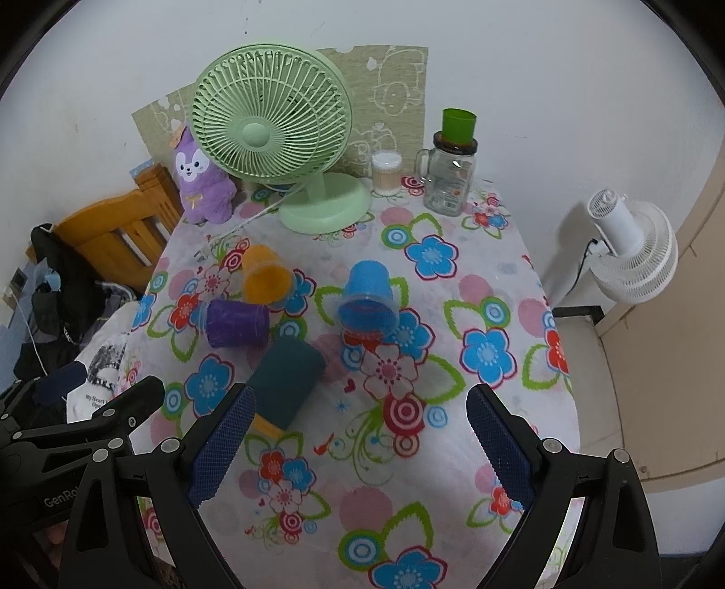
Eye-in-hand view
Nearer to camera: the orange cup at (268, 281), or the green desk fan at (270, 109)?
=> the green desk fan
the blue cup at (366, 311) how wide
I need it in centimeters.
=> 5.7 cm
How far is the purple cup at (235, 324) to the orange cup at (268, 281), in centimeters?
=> 8.2 cm
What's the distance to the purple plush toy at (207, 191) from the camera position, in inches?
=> 17.6 in
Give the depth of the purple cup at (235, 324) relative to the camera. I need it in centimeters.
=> 31.8 cm
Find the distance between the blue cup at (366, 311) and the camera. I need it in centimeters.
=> 37.0 cm
